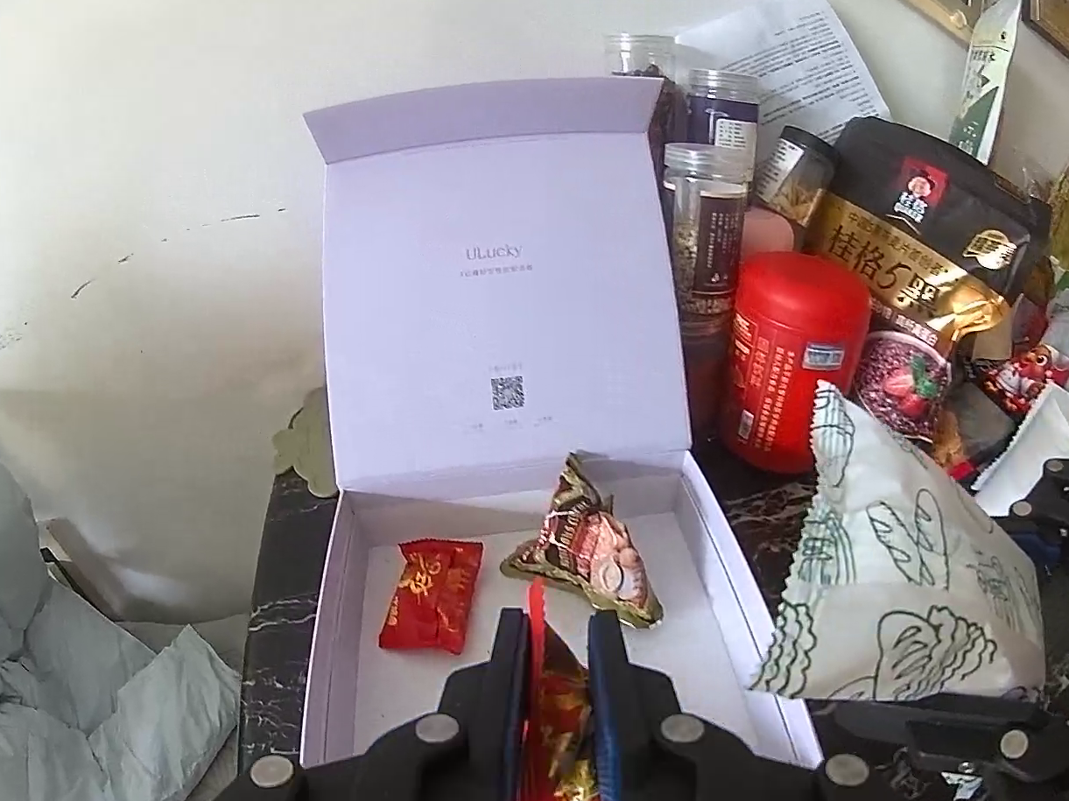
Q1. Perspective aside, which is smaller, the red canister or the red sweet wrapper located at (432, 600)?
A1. red sweet wrapper

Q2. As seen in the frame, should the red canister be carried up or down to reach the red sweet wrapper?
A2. down

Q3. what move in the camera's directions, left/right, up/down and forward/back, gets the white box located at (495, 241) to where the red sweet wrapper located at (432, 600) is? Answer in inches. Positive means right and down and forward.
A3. [-1.3, +8.6, -0.8]

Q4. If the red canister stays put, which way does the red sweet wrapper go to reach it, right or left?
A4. right

